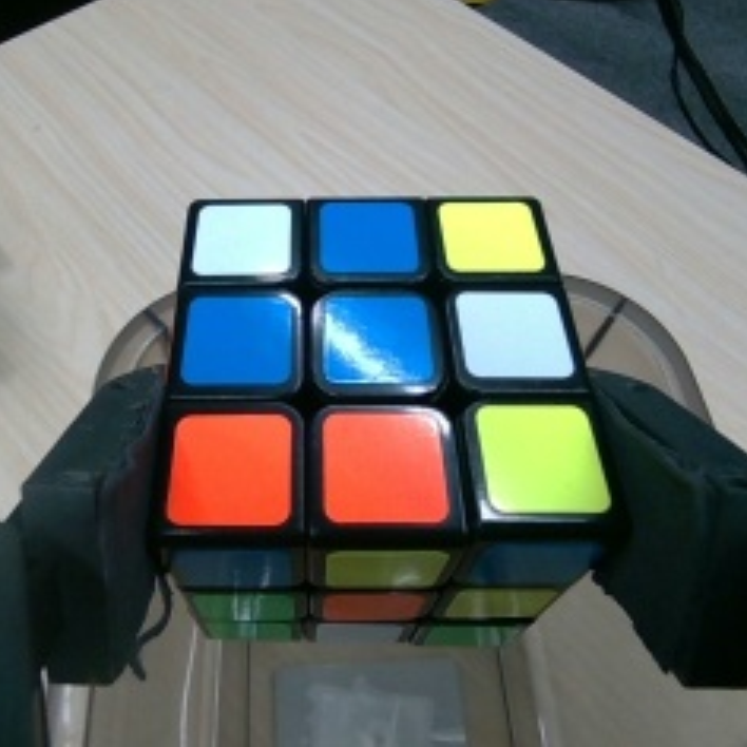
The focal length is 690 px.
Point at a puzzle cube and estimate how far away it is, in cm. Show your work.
Position in the image: (375, 368)
Endpoints: (166, 420), (596, 420)
Size in the image = 596 − 166 = 430 px
Physical size ≈ 5.4 cm
Depth = focal length × physical size / size in the image = 690 × 5.4 / 430 = 8.7 cm
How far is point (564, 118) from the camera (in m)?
0.433
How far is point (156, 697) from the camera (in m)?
0.264
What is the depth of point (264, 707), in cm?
26.0
